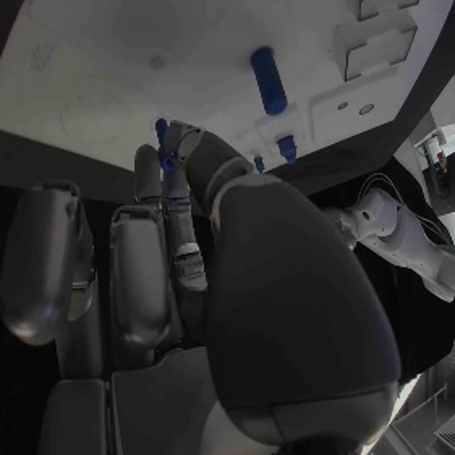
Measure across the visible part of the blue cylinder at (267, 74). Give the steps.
True size ≈ 4.0 cm
Edges: (260, 48), (278, 112)
Size in the image = sqrt((278 - 260)^2 + (112 - 48)^2) = 66 px
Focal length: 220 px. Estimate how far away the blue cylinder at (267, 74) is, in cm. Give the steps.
Distance from the camera = focal length * true size / size in the image = 220 * 4.0 / 66 = 13.3 cm
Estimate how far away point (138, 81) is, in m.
0.126
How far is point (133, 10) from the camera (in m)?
0.084
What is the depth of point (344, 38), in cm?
13.1
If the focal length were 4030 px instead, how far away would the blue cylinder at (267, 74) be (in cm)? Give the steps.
Distance from the camera = focal length * true size / size in the image = 4030 * 4.0 / 66 = 244.2 cm
